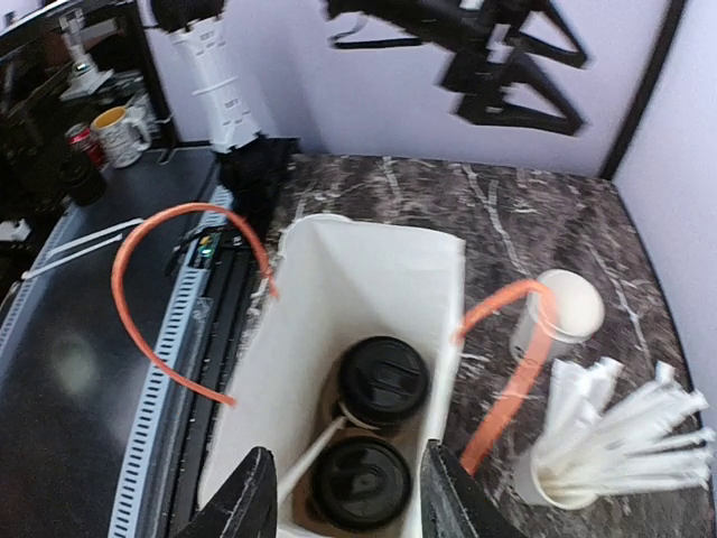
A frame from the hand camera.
### Relative to my fingertips, how far to the side is the paper bag at pixel x=375, y=263 (centimeters)?
2.0 to the right

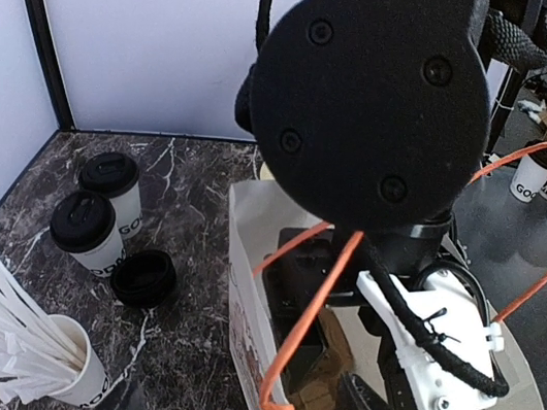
### Relative to my fingertips, how far to the side is the loose black lid (centimeters)?
12.3 to the left

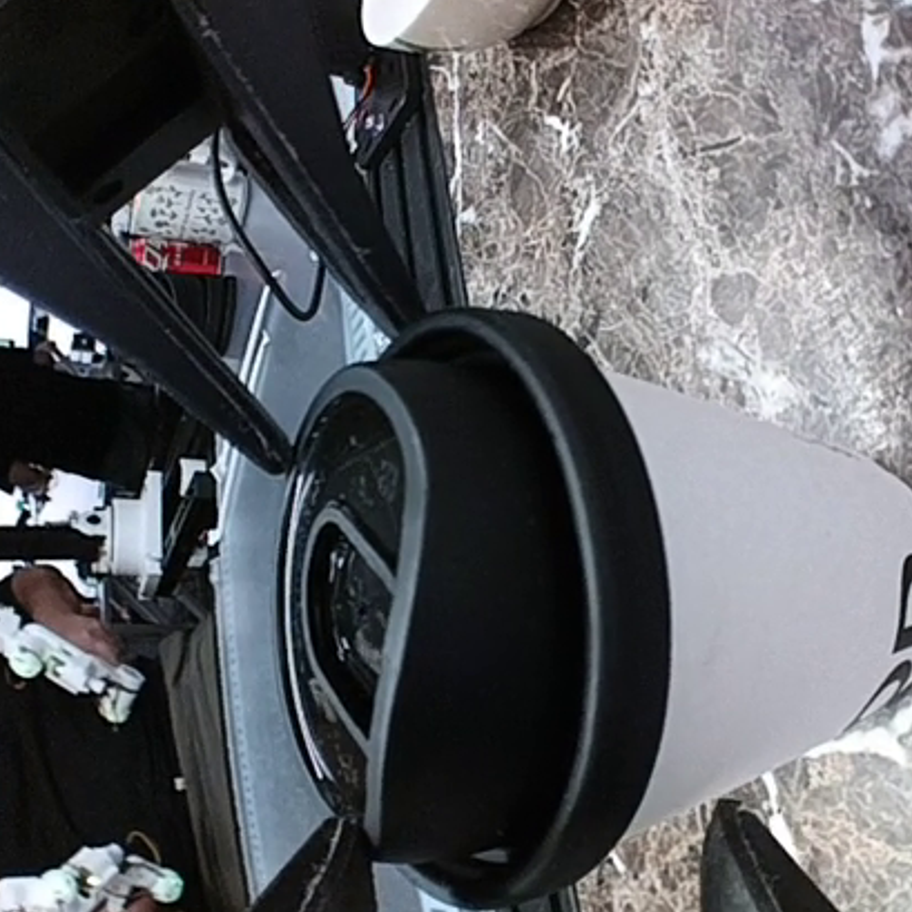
### Relative to my fingertips, how far to the side is the cup at pixel x=739, y=596 (centimeters)?
2.5 to the right

